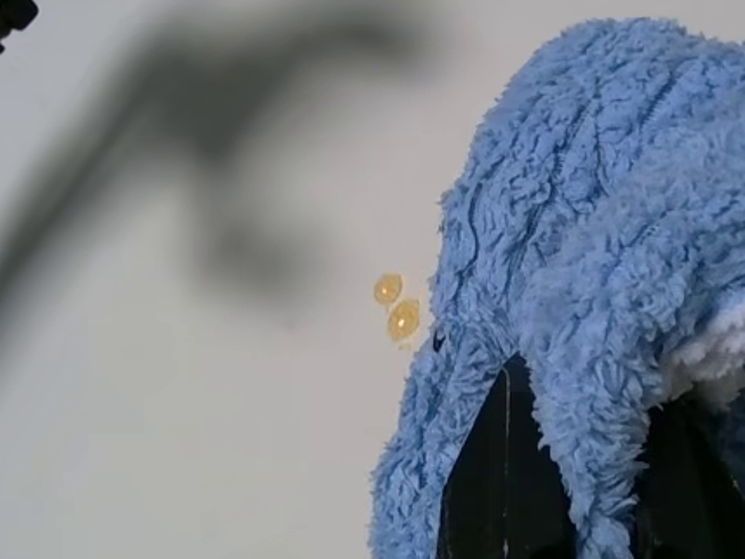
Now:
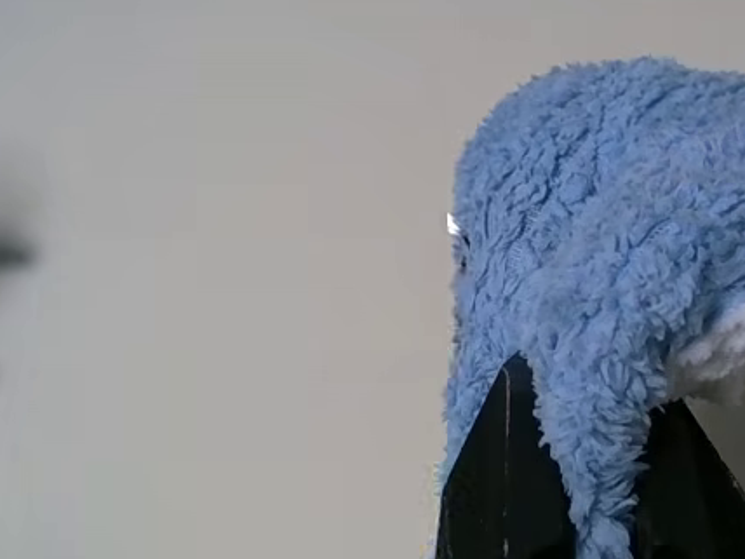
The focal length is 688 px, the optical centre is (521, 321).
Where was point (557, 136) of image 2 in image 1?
moved
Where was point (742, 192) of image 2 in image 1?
moved
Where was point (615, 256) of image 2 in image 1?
moved
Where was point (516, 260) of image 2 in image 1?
moved
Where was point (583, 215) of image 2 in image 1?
moved
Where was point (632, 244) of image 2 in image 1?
moved
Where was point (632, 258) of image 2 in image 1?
moved
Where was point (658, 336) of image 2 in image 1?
moved
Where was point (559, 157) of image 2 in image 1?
moved
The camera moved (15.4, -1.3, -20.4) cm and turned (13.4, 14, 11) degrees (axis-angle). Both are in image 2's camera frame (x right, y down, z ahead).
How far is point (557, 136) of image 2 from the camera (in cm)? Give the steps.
Match in image 1: it moved, so can't triangulate
Estimated depth: about 12.1 cm
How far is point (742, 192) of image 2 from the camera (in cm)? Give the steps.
Match in image 1: it moved, so can't triangulate
Estimated depth: about 9.8 cm
